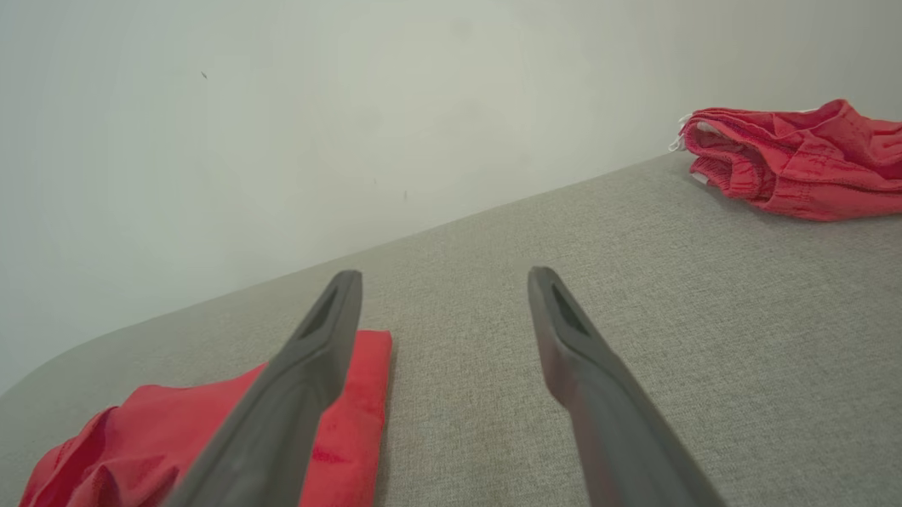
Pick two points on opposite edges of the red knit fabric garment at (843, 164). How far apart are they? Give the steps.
Actual size ≈ 6.9 cm
Edges: (839, 99), (847, 217)
Size in pixels = √((847 - 839)² + (217 - 99)²) = 118 px
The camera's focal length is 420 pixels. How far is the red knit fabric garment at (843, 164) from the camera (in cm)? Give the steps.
Depth = focal length × actual size / size in pixels = 420 × 6.9 / 118 = 24.6 cm
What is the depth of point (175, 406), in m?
0.24
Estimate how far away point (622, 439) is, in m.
0.07
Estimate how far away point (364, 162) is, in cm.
60.2
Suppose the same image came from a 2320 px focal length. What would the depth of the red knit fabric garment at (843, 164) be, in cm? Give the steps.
Depth = focal length × actual size / size in pixels = 2320 × 6.9 / 118 = 135.7 cm
